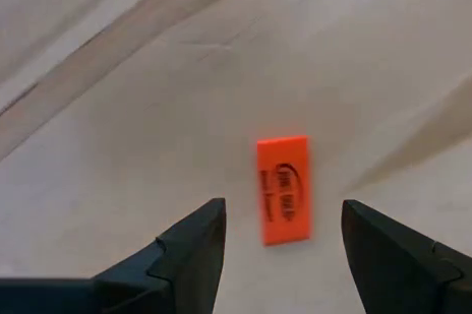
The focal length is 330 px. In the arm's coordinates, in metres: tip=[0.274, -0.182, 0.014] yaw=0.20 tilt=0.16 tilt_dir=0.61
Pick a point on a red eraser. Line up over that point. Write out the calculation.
Red eraser: at (285, 188)
Where the gripper would land: (271, 181)
Gap right in the image ~ 0.006 m
Gap up in the image ~ -0.004 m
Image right, in the arm's axes = (cos(yaw), sin(yaw)) = (cos(0.20), sin(0.20)) = (0.980, 0.199)
Image up, in the arm's axes = (-sin(yaw), cos(yaw)) = (-0.199, 0.980)
Move = gap right * image right + gap up * image up = 0.006 * (0.980, 0.199) + (-0.004) * (-0.199, 0.980) = (0.007, -0.003) m
Target = tip + move = (0.274, -0.182) + (0.007, -0.003) = (0.281, -0.185) m
Length of the move = sqrt(0.007**2 + (-0.003)**2) = 0.008 m
Lined up before moving (within 0.02 m)? 0.008 < 0.02, so yes
